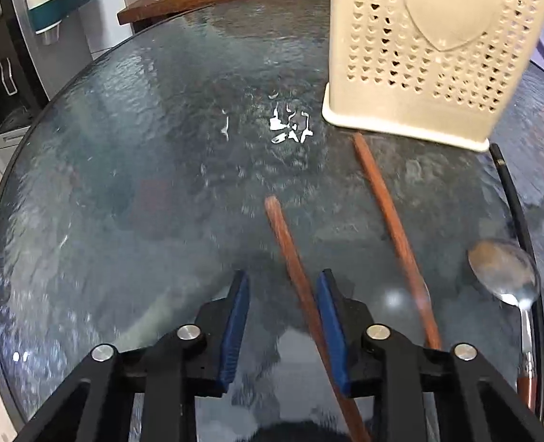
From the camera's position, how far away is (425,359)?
0.066m

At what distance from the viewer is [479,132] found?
166 mm

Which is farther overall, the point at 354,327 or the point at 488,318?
the point at 488,318

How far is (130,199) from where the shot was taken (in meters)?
0.171

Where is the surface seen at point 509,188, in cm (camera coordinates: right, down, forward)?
(16.4, -2.0, 15.2)

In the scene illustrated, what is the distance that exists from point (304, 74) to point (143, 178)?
16.9cm

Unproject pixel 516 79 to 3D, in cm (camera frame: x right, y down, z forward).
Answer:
(15.6, -8.8, 12.1)

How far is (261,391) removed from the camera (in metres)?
0.109

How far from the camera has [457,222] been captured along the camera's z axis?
147 mm

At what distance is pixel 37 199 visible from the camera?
0.178 meters

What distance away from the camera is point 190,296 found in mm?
135

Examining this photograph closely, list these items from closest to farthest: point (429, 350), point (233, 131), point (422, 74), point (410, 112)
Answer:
point (429, 350)
point (422, 74)
point (410, 112)
point (233, 131)

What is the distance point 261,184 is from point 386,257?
0.082 metres

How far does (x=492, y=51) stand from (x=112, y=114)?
0.998 ft

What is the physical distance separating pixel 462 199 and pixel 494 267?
0.170 ft

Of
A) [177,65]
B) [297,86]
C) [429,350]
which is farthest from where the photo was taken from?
[177,65]

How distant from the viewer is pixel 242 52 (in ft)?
0.921

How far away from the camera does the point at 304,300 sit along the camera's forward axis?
131 mm

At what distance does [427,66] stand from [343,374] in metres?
0.168

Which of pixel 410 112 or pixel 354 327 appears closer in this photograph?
pixel 354 327

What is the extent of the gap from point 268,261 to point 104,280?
92 millimetres

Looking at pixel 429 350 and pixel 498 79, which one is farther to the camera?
pixel 498 79

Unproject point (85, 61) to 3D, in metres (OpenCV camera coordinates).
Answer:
(-0.573, -0.464, 0.649)
